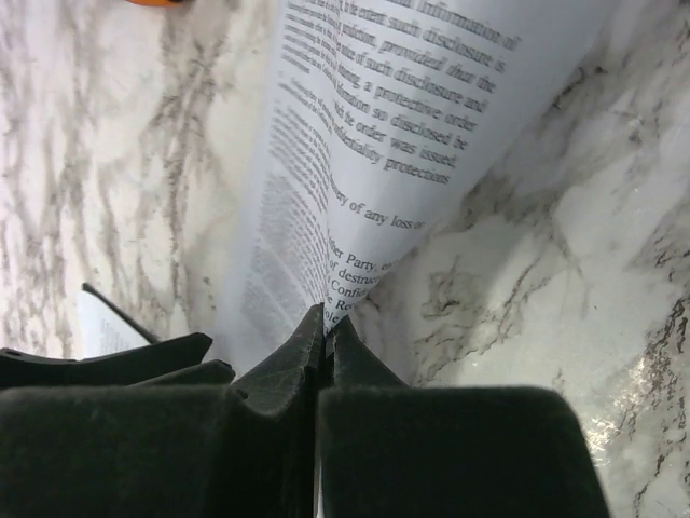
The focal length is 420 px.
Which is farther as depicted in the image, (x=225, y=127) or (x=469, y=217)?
(x=225, y=127)

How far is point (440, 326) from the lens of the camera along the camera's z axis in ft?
0.659

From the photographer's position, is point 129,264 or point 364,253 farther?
point 129,264

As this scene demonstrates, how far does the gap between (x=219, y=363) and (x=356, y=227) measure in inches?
4.67

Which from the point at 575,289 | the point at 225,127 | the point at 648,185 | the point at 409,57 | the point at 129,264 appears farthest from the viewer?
the point at 129,264

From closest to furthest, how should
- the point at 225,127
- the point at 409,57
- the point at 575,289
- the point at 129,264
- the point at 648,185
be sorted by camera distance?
1. the point at 409,57
2. the point at 648,185
3. the point at 575,289
4. the point at 225,127
5. the point at 129,264

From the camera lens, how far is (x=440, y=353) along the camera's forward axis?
8.02 inches

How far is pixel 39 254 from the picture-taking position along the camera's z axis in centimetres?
46.4

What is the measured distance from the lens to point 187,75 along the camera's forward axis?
265mm

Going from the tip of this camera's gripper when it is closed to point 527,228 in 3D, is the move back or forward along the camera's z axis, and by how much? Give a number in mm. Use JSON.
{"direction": "forward", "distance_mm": 20}

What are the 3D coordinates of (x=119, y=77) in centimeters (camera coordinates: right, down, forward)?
(-16.9, -13.6, 30.8)

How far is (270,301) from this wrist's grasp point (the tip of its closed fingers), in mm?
124

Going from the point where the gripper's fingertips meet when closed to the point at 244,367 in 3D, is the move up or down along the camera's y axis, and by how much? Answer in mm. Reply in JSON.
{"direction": "down", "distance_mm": 54}

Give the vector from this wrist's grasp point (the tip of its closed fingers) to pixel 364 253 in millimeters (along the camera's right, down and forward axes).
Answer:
(10, -22, -38)

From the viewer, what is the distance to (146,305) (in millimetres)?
352

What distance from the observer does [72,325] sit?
45.2cm

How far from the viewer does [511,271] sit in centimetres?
17.7

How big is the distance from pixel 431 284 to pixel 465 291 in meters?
0.016

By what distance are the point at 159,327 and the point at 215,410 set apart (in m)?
0.349

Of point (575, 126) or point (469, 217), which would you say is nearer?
point (575, 126)

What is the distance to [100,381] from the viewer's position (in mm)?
254

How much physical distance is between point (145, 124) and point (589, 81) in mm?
280

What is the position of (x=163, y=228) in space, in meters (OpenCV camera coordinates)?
(-0.139, -0.025, 0.315)

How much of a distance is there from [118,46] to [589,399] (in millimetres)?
362

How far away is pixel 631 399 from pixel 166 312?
12.16 inches

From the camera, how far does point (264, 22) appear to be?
222 mm

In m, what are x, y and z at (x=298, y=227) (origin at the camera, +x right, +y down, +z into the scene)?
(-0.028, -0.019, 0.233)
